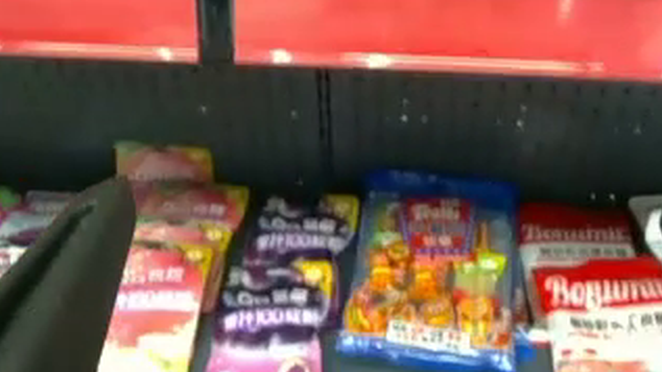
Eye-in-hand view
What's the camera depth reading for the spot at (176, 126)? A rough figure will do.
766 mm
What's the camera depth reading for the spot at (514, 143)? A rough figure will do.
713 mm
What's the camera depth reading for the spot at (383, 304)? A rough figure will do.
621 mm
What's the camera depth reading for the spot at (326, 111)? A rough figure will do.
725 mm
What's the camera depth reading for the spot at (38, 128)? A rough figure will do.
790 mm
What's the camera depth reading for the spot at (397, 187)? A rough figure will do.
728 mm
